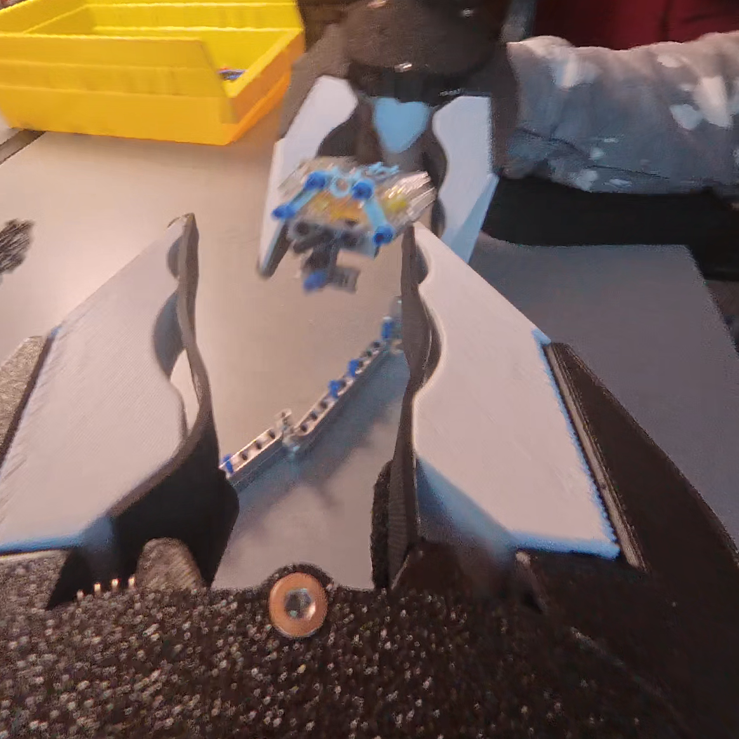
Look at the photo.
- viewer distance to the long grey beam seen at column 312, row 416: 10 in
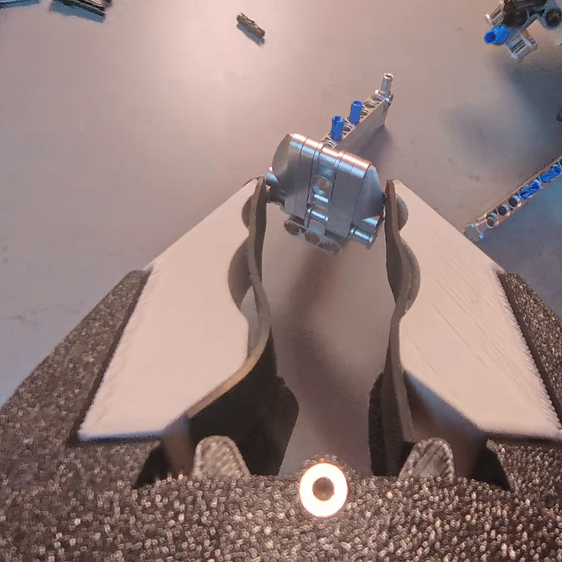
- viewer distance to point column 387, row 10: 8 in
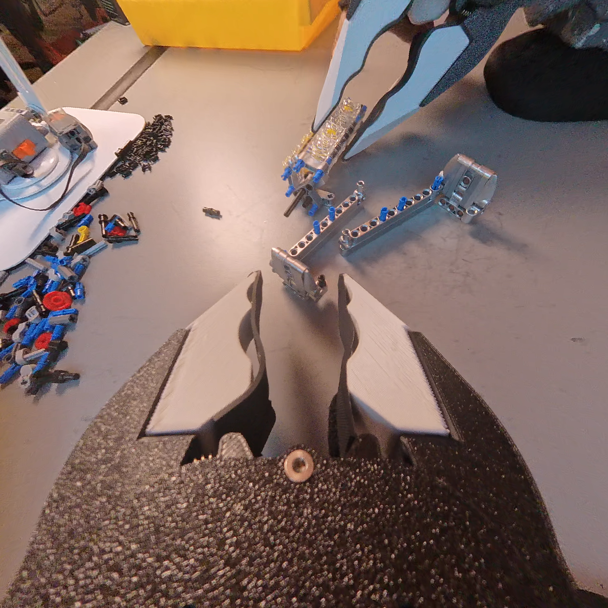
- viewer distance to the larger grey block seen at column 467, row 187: 7 in
